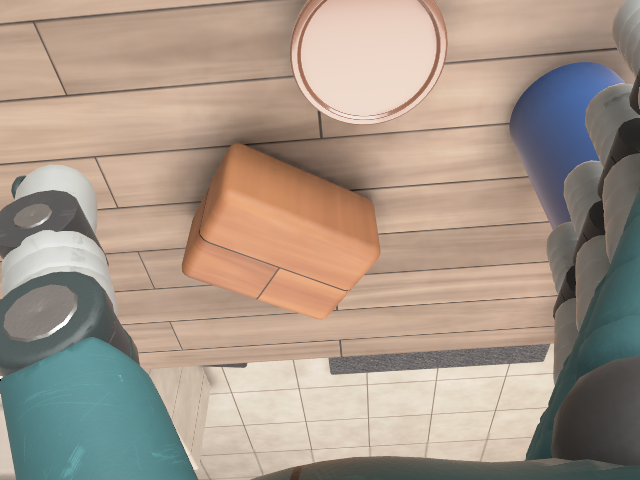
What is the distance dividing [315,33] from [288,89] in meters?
0.093

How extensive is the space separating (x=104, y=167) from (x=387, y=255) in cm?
29.4

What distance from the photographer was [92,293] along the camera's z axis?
0.100 metres

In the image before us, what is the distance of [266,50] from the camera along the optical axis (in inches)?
15.82

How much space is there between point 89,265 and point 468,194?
0.439 m

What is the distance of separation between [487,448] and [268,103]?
10.710 feet

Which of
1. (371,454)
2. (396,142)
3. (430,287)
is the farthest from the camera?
(371,454)

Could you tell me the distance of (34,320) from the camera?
0.315ft

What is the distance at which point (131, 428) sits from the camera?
81 mm

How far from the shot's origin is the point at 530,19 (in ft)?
1.278

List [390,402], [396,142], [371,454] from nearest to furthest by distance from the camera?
[396,142]
[390,402]
[371,454]

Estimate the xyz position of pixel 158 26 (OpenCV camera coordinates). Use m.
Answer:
(-0.120, -0.159, 0.388)

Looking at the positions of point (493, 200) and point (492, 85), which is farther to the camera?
point (493, 200)

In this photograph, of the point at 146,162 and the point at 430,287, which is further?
the point at 430,287

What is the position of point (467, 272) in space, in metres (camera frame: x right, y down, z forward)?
(0.165, 0.036, 0.581)

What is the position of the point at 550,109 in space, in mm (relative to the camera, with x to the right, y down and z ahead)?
(173, -98, 391)

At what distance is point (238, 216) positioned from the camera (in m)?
0.412

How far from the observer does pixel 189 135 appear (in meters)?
0.452

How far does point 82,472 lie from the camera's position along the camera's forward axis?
0.074m

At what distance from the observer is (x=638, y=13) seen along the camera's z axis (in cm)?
10.8

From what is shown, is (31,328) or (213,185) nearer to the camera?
(31,328)

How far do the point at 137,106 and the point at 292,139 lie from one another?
0.132 meters

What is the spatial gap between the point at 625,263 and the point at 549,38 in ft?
1.311
